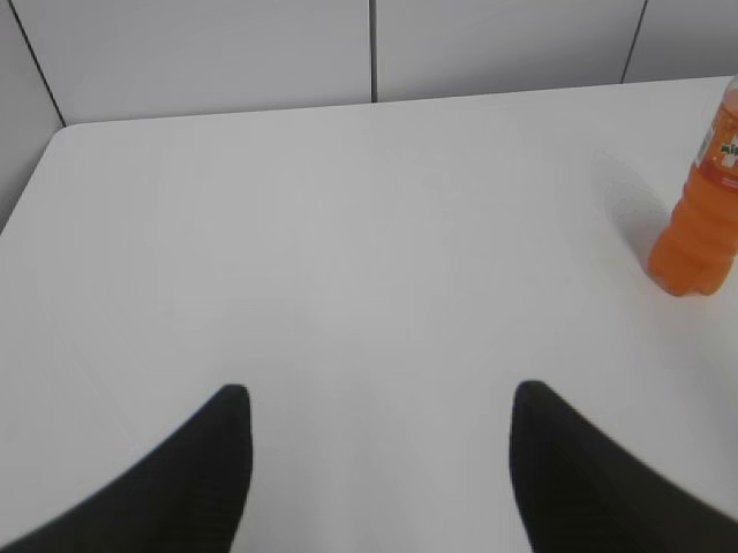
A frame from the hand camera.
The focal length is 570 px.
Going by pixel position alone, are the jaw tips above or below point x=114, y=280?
Below.
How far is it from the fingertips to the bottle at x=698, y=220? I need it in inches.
About 15.8 inches.
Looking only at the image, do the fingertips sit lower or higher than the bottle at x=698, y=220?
Lower.
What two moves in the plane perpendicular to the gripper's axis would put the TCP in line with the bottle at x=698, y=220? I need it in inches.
9.6 inches to the right, then 2.1 inches down.
